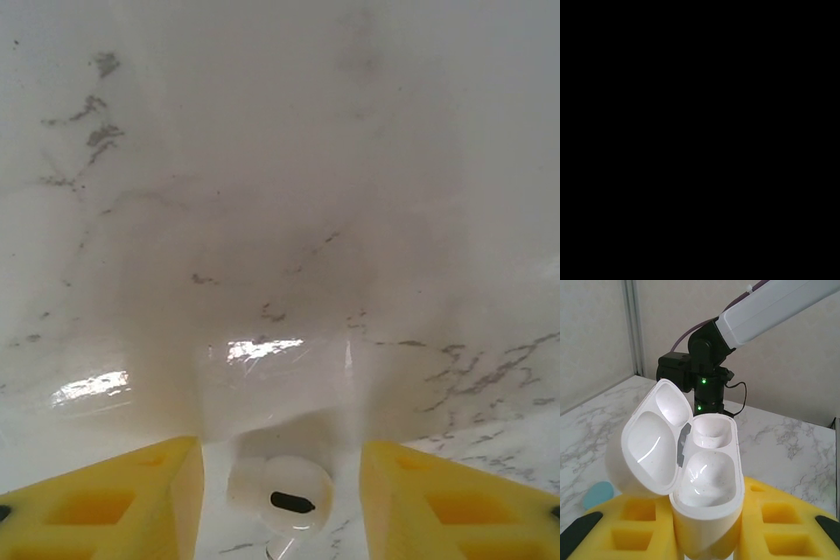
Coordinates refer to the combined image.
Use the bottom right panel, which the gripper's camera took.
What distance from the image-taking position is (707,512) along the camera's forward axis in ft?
0.193

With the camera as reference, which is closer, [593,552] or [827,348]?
[593,552]

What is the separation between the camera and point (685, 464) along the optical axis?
0.075 m

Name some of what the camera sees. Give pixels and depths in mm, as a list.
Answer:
- white charging case (708, 473): 73 mm

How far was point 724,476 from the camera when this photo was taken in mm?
71

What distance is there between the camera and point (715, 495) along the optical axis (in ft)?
0.216

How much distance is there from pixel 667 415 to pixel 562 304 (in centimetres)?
68.0

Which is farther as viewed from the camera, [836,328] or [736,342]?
[836,328]

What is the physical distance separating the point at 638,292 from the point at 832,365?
26.09 inches

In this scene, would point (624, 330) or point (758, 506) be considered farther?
point (624, 330)

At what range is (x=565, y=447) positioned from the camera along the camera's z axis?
0.542 metres

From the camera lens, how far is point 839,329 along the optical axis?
0.578 m

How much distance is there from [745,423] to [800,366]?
0.238 metres

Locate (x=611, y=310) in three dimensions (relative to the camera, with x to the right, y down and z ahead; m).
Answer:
(-0.286, -0.356, 0.742)

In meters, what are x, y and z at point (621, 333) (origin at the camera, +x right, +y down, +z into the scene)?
(-0.277, -0.306, 0.812)

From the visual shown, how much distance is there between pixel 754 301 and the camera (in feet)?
1.031

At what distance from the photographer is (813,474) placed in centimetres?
49.8

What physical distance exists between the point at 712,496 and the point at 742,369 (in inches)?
28.64
